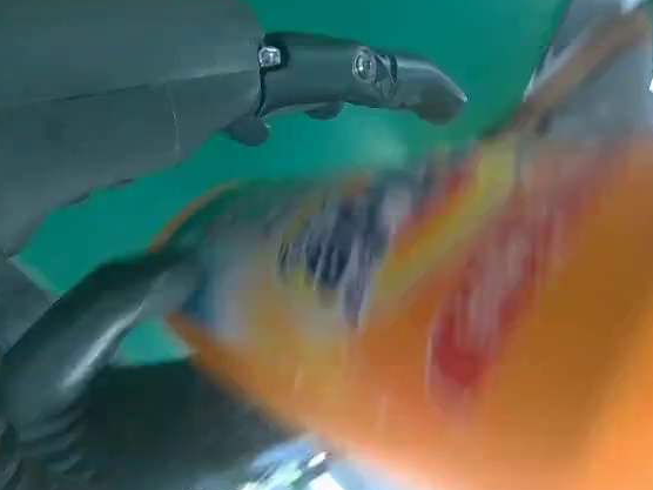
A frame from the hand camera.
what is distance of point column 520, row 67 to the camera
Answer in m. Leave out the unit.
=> 0.769
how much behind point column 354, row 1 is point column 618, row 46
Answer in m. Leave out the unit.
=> 0.592
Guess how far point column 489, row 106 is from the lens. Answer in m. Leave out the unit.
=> 0.762
